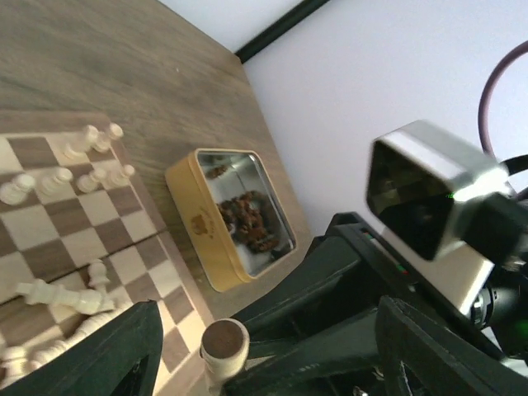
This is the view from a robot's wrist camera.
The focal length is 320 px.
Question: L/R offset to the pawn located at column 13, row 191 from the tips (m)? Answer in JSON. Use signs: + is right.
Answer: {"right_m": -0.183}

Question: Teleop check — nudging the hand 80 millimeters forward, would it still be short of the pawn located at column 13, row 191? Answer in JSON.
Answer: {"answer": true}

